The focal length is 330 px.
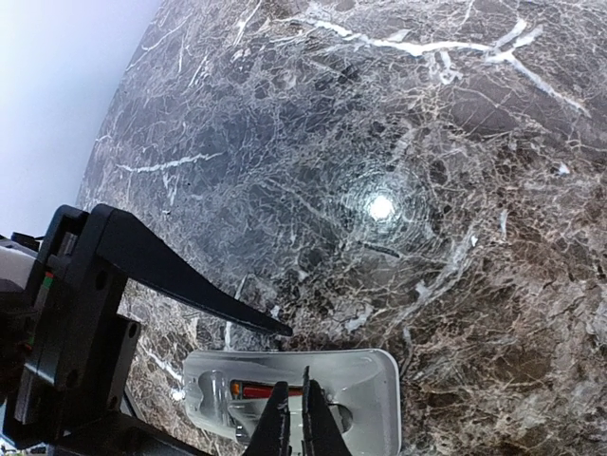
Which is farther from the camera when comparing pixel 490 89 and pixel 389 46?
pixel 389 46

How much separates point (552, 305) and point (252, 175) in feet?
0.57

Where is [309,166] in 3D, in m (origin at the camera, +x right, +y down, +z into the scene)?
(0.008, -0.033, 0.170)

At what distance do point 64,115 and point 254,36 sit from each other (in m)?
0.58

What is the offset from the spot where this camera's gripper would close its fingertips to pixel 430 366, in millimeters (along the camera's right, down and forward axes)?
(51, 0, 16)

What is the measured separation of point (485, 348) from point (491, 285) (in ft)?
0.07

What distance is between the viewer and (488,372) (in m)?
0.09

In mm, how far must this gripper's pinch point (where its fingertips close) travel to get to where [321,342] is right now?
51

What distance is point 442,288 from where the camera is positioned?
0.372 feet

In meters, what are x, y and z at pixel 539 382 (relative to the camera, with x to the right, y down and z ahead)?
(0.084, 0.053, 0.081)

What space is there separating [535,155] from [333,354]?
0.11 meters

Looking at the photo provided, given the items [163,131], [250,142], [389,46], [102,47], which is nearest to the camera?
[389,46]

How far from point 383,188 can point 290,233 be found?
55mm

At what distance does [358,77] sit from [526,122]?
0.302ft

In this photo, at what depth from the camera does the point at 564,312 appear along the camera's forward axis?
81mm

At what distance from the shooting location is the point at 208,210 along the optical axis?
0.23m

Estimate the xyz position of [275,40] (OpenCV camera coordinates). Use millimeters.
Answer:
(-15, -144, 221)

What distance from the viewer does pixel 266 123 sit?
0.667ft

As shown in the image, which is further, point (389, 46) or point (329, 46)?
point (329, 46)

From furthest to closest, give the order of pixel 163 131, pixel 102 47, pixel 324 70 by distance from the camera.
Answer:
pixel 102 47
pixel 163 131
pixel 324 70

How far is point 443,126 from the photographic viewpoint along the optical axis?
125 millimetres

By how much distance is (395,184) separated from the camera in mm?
136

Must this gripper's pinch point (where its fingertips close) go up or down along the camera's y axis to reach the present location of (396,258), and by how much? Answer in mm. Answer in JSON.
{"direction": "up", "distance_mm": 40}

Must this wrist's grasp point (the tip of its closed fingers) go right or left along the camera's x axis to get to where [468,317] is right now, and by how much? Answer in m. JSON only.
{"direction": "right", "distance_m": 0.063}

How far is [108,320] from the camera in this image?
0.12m

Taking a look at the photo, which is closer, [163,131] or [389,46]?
[389,46]

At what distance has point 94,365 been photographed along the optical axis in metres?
0.11
